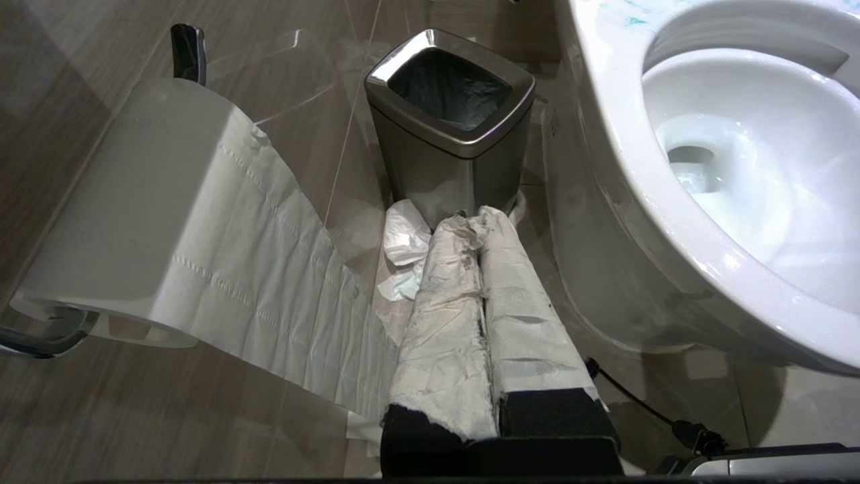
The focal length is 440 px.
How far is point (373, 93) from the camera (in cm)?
66.8
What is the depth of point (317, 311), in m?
0.311
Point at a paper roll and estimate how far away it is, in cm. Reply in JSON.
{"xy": [128, 222], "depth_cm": 16.9}
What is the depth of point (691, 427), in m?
0.589
